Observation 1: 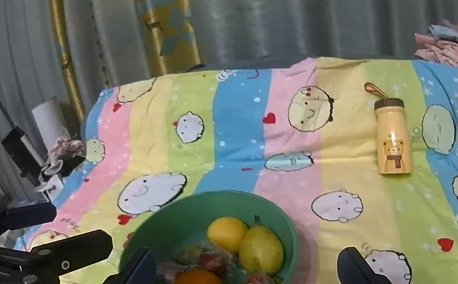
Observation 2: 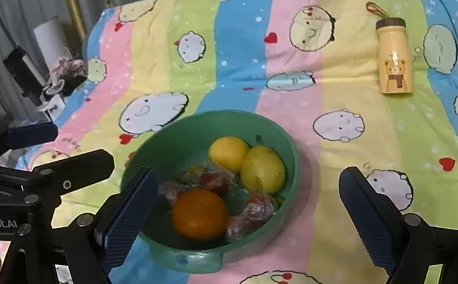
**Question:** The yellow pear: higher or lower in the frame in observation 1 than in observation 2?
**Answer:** lower

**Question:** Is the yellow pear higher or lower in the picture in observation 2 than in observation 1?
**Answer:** higher

